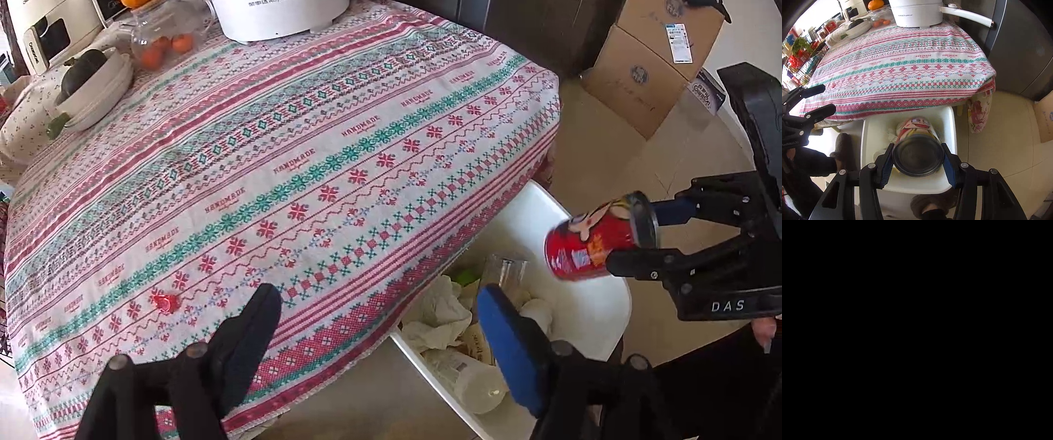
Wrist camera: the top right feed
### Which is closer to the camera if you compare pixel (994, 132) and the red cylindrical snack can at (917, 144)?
the red cylindrical snack can at (917, 144)

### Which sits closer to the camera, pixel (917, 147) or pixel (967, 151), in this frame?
pixel (917, 147)

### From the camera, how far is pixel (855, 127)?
0.525 meters

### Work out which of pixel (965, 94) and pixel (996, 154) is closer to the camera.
pixel (965, 94)

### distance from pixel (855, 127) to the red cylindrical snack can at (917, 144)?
0.562 meters

